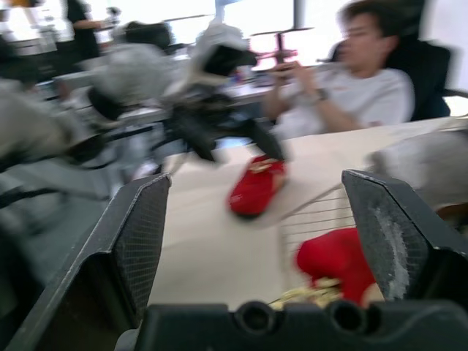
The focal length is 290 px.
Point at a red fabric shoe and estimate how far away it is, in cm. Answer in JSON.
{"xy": [262, 179], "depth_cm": 48.8}
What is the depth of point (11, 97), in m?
0.292
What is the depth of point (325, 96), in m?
0.891
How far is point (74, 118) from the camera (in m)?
0.355
